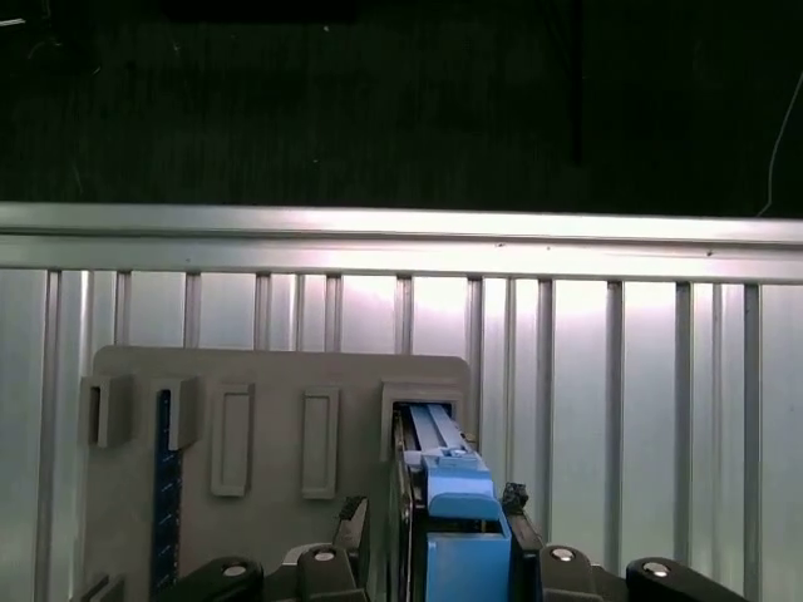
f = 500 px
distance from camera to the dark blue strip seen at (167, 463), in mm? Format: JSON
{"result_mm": 248}
